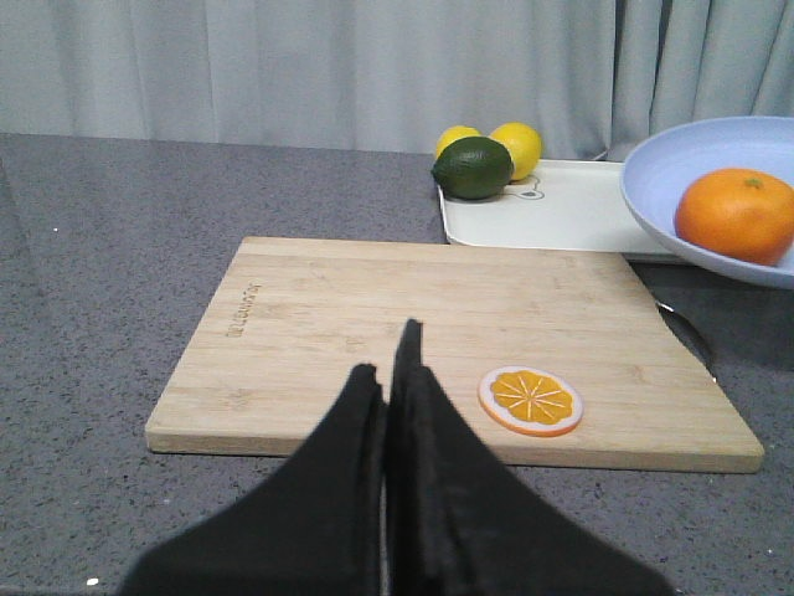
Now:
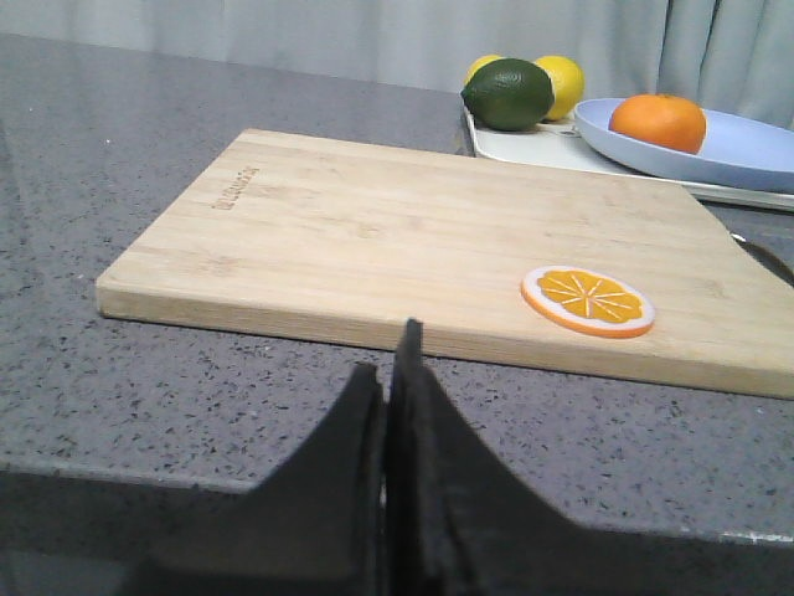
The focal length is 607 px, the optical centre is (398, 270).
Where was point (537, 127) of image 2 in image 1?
[503, 190]
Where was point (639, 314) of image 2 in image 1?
[570, 412]
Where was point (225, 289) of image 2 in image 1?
[244, 423]
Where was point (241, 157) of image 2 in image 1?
[244, 272]
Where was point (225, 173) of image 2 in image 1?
[232, 294]
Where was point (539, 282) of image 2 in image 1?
[492, 387]
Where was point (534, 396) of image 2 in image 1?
hidden
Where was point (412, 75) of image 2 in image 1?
[388, 141]
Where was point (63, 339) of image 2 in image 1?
[125, 477]
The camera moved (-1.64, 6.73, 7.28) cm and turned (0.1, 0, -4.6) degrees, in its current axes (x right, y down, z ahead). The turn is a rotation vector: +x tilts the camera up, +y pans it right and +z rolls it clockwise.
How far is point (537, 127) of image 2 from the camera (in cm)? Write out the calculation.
Match in image 1: (503, 190)
Lens distortion: small
With the camera's turn undone = (503, 190) rotated by (-0.1, 0, 4.6) degrees = (509, 200)
Disparity in y = 200 − 127 = 73 px
Pixels from centre = 200 − 270 = -70 px
Depth = (focal length × move down − pixels from centre × move ahead) ÷ disparity = (607 × 6.73 − (-70) × 7.28) ÷ 73 = (4085.11 − (-509.6)) ÷ 73 = 4594.71 ÷ 73 = 62.9 cm
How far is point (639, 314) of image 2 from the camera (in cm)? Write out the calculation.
Match in image 1: (570, 412)
Lens distortion: small
With the camera's turn undone = (570, 412) rotated by (-0.1, 0, 4.6) degrees = (558, 426)
Disparity in y = 426 − 314 = 112 px
Pixels from centre = 426 − 270 = 156 px
Depth = (focal length × move down − pixels from centre × move ahead) ÷ disparity = (607 × 6.73 − 156 × 7.28) ÷ 112 = (4085.11 − 1135.68) ÷ 112 = 2949.43 ÷ 112 = 26.3 cm
